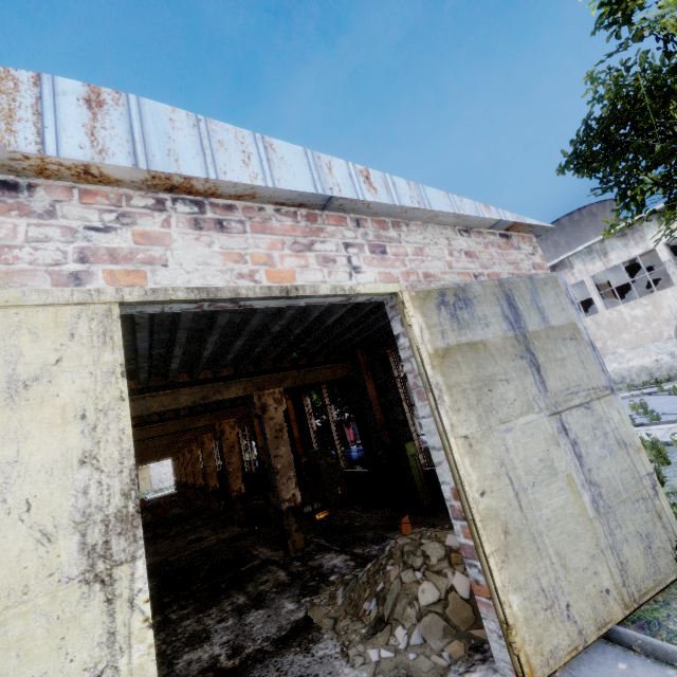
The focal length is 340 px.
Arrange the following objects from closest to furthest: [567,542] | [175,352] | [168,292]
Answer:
[168,292]
[567,542]
[175,352]

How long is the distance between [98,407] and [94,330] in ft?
1.79

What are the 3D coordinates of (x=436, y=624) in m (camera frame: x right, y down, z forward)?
(1.16, 3.38, 4.00)

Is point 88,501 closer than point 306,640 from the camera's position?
Yes

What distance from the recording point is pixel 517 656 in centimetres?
306

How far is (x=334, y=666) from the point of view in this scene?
3902mm

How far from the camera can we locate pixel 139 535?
211 centimetres

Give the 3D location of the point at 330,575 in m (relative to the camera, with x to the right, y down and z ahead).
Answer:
(-0.15, 4.43, 6.31)

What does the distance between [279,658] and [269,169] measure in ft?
19.1

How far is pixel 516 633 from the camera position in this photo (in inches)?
121

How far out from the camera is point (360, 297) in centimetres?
384

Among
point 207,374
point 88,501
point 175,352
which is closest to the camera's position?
point 88,501

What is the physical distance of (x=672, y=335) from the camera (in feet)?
66.4

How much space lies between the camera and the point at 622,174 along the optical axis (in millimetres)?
6883

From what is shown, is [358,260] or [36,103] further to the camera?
[358,260]

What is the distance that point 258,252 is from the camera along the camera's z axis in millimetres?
3221

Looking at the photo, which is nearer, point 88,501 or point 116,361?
point 88,501

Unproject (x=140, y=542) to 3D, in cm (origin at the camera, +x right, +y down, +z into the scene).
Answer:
(-123, 127, 210)

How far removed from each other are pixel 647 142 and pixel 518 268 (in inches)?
154

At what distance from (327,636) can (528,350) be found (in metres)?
4.56

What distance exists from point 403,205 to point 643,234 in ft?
82.4

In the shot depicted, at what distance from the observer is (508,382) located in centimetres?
393

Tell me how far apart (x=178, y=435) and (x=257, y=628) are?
49.5 feet
